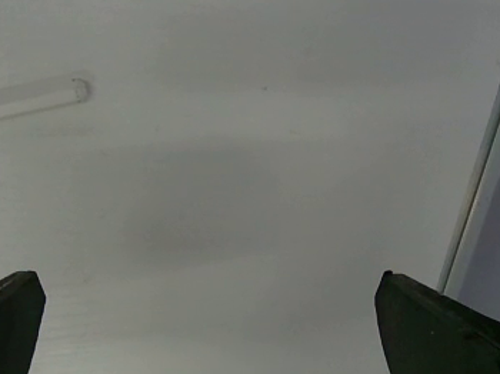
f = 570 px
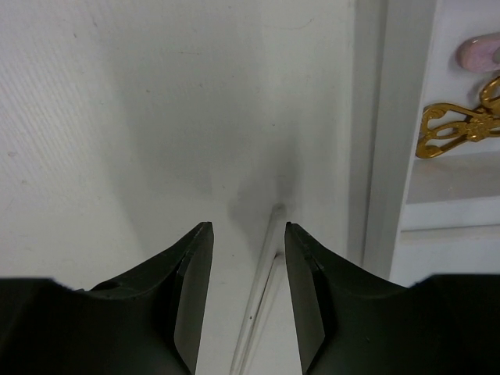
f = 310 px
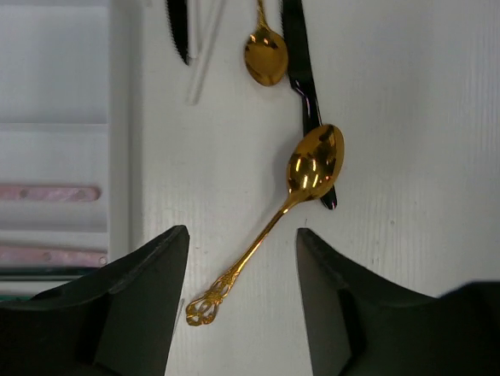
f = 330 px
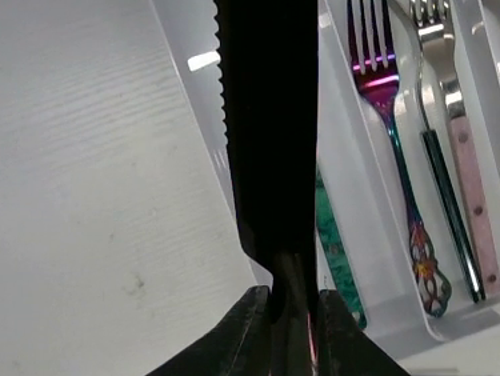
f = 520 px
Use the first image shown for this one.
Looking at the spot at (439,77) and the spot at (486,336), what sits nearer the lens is the spot at (486,336).
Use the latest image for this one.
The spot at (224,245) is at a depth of 32.5 centimeters.
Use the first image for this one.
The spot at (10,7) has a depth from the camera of 16.3 centimeters.
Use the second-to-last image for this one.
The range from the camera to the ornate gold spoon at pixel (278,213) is 27.7 centimeters.
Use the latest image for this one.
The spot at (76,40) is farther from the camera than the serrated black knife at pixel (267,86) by 21.0 centimeters.
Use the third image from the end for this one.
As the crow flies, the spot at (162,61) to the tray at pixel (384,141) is 9.8 centimeters.
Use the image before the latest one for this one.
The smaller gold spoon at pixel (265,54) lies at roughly 27.2 centimeters from the camera.
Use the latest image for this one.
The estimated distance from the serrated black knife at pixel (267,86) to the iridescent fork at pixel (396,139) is 21.7 centimeters.
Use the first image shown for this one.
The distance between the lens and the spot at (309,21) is 19.7 centimeters.
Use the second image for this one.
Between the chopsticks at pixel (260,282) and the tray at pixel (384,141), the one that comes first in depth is the tray.
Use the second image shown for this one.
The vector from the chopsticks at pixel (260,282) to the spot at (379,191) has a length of 10.4 centimeters.
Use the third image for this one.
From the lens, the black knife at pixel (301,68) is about 27.9 centimeters away.
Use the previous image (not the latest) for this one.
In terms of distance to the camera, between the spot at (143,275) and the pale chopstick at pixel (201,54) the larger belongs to the pale chopstick at pixel (201,54).
